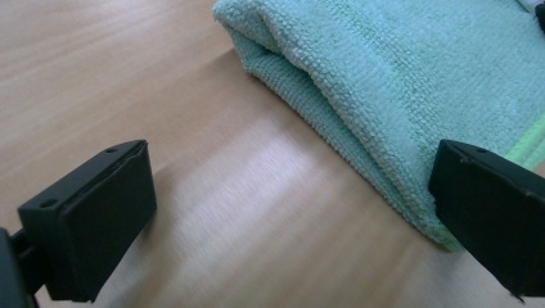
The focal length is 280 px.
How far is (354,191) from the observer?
0.101m

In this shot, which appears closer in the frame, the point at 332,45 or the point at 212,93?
the point at 332,45

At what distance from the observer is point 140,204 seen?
0.254 feet

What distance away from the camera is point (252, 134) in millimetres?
108

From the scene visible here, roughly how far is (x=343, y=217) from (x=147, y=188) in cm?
6.4

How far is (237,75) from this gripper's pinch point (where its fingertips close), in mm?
44

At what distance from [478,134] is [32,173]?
0.158 m

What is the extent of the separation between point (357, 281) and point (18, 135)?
132mm

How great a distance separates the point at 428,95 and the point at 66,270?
0.113 m

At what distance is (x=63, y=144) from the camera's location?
10.3 cm

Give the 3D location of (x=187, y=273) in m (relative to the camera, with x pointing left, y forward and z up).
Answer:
(0.027, 0.087, -0.038)

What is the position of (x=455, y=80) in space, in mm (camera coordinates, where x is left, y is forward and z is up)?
(-67, 102, 27)

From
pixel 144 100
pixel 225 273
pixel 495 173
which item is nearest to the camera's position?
pixel 495 173

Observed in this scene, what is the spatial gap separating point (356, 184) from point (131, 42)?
0.371 feet

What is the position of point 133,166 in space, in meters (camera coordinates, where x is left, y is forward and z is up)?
(0.037, 0.074, -0.003)

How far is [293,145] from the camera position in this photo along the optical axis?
0.350 ft

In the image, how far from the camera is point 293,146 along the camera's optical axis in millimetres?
107

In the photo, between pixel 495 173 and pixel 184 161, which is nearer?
pixel 495 173

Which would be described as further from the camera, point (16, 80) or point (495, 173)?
point (16, 80)

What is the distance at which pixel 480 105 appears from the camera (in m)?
0.101

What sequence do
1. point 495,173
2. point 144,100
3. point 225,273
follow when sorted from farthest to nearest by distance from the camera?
point 144,100, point 225,273, point 495,173

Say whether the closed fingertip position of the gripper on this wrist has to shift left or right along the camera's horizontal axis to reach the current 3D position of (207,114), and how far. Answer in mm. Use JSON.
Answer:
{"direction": "left", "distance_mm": 36}

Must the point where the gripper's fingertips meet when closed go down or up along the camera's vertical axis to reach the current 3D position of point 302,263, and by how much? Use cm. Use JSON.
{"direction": "down", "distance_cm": 3.4}

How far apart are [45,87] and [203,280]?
0.100 meters

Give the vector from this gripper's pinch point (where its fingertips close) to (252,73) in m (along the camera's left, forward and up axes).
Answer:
(0.018, 0.005, 0.036)

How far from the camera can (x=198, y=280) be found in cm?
8.7

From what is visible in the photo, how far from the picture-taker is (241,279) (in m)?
0.088
